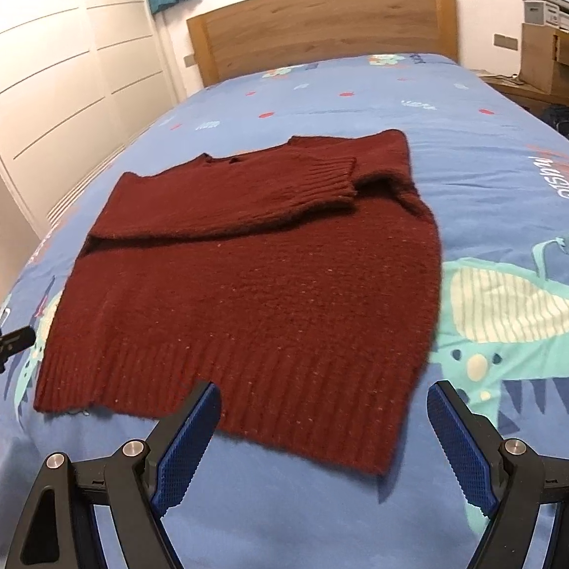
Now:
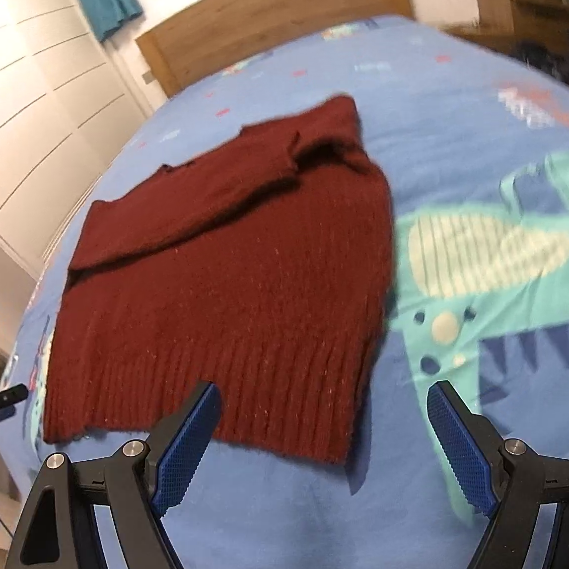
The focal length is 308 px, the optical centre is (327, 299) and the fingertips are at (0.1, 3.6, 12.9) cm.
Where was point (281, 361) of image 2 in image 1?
[330, 375]
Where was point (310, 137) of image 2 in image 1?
[369, 166]
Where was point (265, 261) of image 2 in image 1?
[317, 276]
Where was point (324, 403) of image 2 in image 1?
[372, 420]
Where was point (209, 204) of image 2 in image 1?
[261, 207]
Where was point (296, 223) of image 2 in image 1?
[350, 247]
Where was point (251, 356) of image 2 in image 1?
[299, 366]
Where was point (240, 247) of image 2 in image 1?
[291, 257]
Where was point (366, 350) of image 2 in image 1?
[414, 378]
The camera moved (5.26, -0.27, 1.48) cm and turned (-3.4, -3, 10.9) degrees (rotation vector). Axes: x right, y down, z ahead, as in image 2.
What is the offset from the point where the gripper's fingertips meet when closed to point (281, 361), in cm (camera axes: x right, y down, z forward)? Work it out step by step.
Match in image 1: (330, 375)
Lens distortion: small
Corrected for the turn = (330, 375) rotated by (3.4, 3, -10.9) degrees = (358, 353)
Shift in x = 358 − 281 = 77 px
Pixels from centre = 358 − 327 = 31 px
Depth = (focal length × move right − pixels from centre × move ahead) ÷ shift = (308 × 5.26 − 31 × 1.48) ÷ 77 = (1620.08 − 45.88) ÷ 77 = 1574.2 ÷ 77 = 20.4 cm
Right of the camera = (x − centre x) × depth ÷ focal length = (281 − 327) × 20.4 ÷ 308 = -3.0 cm
Down from the camera = (y − centre y) × depth ÷ focal length = (361 − 299) × 20.4 ÷ 308 = 4.1 cm
From the fingertips = (right, down, depth) − fingertips = (-3.0, 4.1, 20.4) − (0.1, 3.6, 12.9) = (-3.1, 0.5, 7.5) cm
Would the fingertips close on that exact spot? no
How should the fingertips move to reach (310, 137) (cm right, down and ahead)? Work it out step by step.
Match in image 1: (369, 166)
Lens distortion: too large to triangulate
Depth ≈ 29.6 cm
Right of the camera ≈ -1.8 cm
Down from the camera ≈ -17.3 cm
From the fingertips = (right, down, depth) − fingertips = (-1.8, -17.3, 29.6) − (0.1, 3.6, 12.9) = (-1.9, -20.9, 16.7) cm
Would the fingertips close on that exact spot? no
